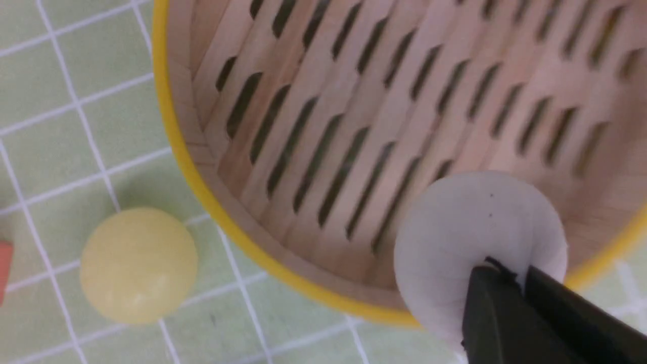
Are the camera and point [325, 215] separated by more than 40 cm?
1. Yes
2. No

2

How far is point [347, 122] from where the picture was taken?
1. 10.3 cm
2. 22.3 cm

2

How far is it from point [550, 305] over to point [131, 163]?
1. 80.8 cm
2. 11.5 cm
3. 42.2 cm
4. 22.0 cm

4

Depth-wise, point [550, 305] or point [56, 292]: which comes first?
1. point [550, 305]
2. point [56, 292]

1

